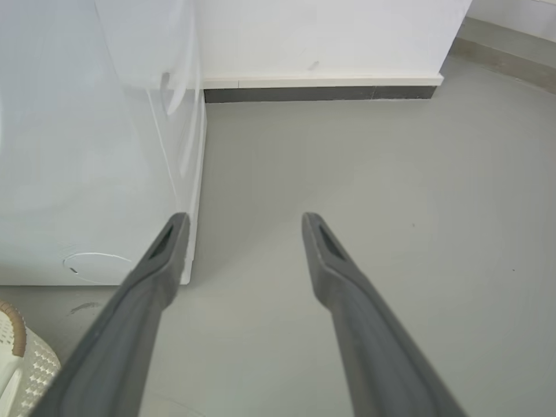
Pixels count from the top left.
- between the spot at (499, 395) and the spot at (278, 48) which is further from camera
= spot at (278, 48)
- Measure how far the spot at (499, 395) and the spot at (165, 402) are from each other. In inches, please. Just the number.
= 18.2
- Please verify whether the lens is less than 20 inches from the spot at (248, 128). Yes or no?
= No.
- Depth order question: does the spot at (284, 75) come after the spot at (249, 171) going away from the camera? Yes or no?
= Yes.
- Is the spot at (165, 402) farther from the camera than the spot at (512, 289), or is it the other way around?
= spot at (512, 289)
- How far is the spot at (284, 75) away from the spot at (249, 171) in inches? Just the number.
= 13.5
